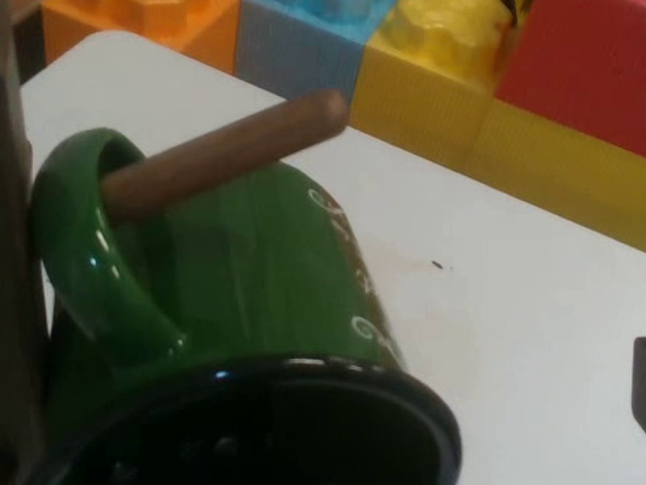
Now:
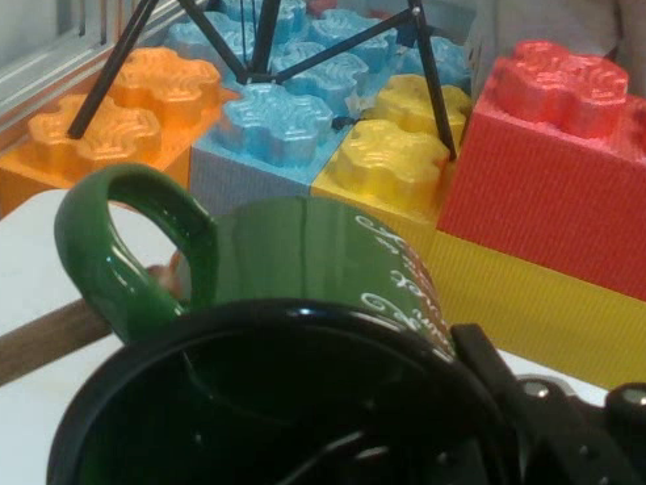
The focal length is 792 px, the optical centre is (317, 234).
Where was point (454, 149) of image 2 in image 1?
[516, 13]
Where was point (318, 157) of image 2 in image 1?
[373, 14]
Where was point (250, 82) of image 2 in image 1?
out of view
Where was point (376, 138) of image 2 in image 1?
out of view
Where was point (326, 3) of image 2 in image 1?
out of view
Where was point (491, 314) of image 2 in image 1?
[541, 188]
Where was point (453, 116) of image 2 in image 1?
out of view
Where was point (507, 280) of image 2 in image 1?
[562, 153]
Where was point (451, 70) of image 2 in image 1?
out of view
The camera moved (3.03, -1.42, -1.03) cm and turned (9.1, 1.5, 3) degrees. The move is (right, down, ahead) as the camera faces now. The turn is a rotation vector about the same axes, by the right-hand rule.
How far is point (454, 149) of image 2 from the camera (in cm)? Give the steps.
Same point in image 1: (516, 13)
Lens distortion: small
Corrected for the turn = (516, 13) rotated by (-9.1, -1.5, -3) degrees = (480, 136)
Shift in x = 480 - 454 = 26 px
Pixels from centre = 480 - 317 = 163 px
Depth = (focal length * move right - pixels from centre * move ahead) / shift = (792 * 3.03 - 163 * (-1.03)) / 26 = (2399.76 - (-167.89)) / 26 = 2567.65 / 26 = 98.8 cm
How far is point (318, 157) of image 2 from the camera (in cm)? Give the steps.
Same point in image 1: (373, 14)
Lens distortion: small
Corrected for the turn = (373, 14) rotated by (-9.1, -1.5, -3) degrees = (343, 143)
Shift in x = 343 - 318 = 25 px
Pixels from centre = 343 - 317 = 26 px
Depth = (focal length * move right - pixels from centre * move ahead) / shift = (792 * 3.03 - 26 * (-1.03)) / 25 = (2399.76 - (-26.78)) / 25 = 2426.54 / 25 = 97.1 cm
